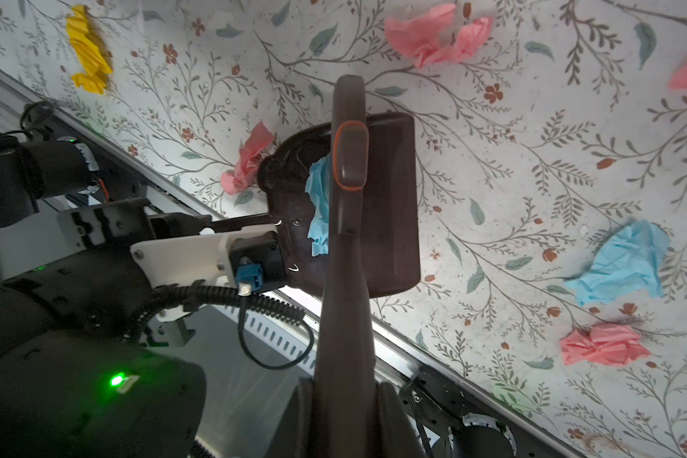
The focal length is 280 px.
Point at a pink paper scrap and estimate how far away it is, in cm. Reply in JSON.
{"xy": [611, 347], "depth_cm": 25.4}
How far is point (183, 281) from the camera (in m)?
0.185
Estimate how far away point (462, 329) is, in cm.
30.8
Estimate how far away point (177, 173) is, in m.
0.354
